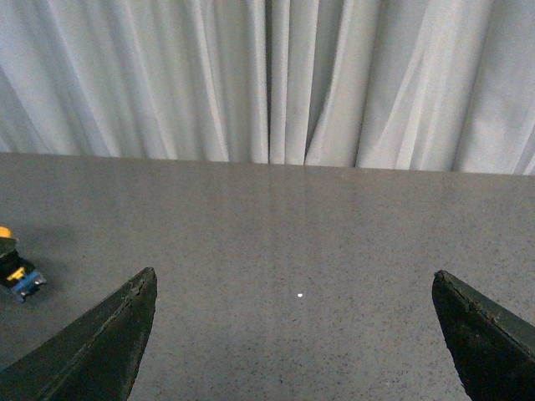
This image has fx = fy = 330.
| sideways alignment to the yellow cap seen at (4,231) | 31 centimeters left. |
